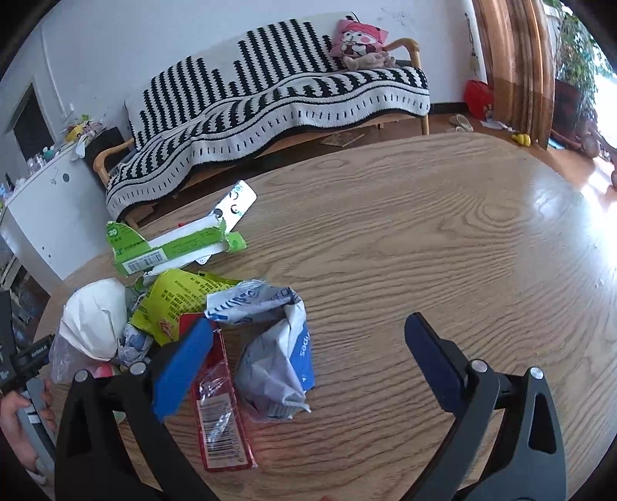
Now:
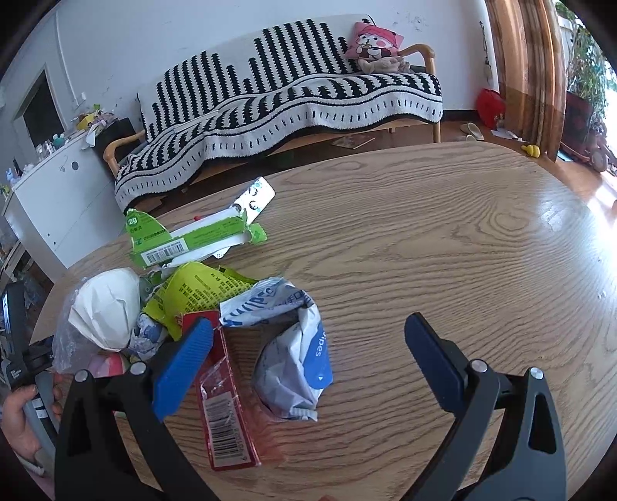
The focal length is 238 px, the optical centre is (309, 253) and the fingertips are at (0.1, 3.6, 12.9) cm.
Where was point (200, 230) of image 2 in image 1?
[179, 240]
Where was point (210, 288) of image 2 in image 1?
[191, 291]
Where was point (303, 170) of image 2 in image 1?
[286, 170]
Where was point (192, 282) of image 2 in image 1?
[173, 287]
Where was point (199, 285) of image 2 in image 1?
[179, 290]
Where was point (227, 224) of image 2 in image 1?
[204, 234]
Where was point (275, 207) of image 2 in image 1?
[257, 210]
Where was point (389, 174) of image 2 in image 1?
[372, 170]
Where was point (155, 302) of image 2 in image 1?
[140, 312]
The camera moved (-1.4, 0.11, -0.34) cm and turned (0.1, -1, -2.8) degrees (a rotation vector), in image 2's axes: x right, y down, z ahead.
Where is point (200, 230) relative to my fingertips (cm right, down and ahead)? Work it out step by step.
In image 1: (179, 240)
Lens distortion: too large to triangulate
Estimated depth ≈ 18.2 cm
Right of the camera ≈ -9.1 cm
Down from the camera ≈ -1.9 cm
From the fingertips = (right, down, depth) − fingertips = (-9.1, -1.9, 18.2) − (0.1, 3.6, 12.9) = (-9.2, -5.5, 5.3) cm
Is that point where the fingertips would close? no
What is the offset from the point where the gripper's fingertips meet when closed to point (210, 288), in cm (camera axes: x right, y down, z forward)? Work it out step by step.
In image 1: (191, 291)
Lens distortion: too large to triangulate
Estimated depth ≈ 16.0 cm
Right of the camera ≈ -7.2 cm
Down from the camera ≈ 2.5 cm
From the fingertips = (right, down, depth) − fingertips = (-7.2, 2.5, 16.0) − (0.1, 3.6, 12.9) = (-7.3, -1.1, 3.1) cm
Is that point where the fingertips would close? no
